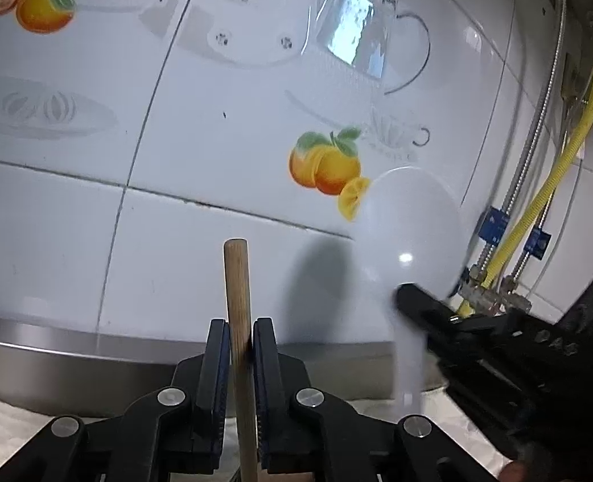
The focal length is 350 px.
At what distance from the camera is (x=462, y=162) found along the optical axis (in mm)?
339

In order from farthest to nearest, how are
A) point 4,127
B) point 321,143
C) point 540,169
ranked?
point 540,169 > point 321,143 > point 4,127

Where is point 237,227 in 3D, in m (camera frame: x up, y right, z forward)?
(0.009, -0.040, 0.238)

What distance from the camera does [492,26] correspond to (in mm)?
291

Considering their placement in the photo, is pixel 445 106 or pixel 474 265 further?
pixel 474 265

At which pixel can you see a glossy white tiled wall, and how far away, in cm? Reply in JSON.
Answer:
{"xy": [71, 194], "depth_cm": 17.2}

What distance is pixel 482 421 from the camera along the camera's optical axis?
177 mm

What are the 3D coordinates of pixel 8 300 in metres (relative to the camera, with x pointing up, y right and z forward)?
(-0.041, -0.187, 0.171)

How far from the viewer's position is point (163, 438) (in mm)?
64

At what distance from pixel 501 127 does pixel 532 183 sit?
0.166 m

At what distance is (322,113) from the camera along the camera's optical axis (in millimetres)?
234

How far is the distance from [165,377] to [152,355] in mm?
19

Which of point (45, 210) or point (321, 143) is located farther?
point (321, 143)

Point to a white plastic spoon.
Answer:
(410, 229)

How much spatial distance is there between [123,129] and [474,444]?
564mm

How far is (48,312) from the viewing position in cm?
19.0

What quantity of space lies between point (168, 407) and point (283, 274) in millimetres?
205

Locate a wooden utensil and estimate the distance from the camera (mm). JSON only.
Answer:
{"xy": [239, 297], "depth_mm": 128}

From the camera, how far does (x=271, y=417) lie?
2.94 inches

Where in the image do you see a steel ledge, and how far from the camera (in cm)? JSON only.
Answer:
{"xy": [26, 345], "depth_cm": 16.6}

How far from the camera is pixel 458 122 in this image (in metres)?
0.311

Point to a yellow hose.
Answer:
[551, 180]
